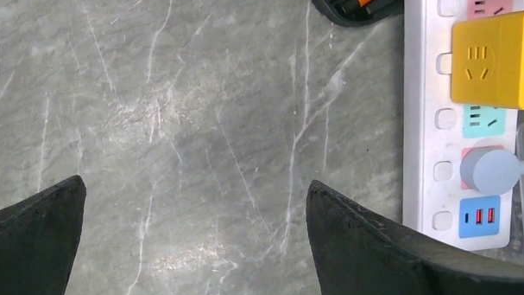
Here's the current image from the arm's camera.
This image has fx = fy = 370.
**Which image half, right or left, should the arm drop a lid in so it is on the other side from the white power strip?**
left

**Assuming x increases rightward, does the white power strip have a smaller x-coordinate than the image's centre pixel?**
no

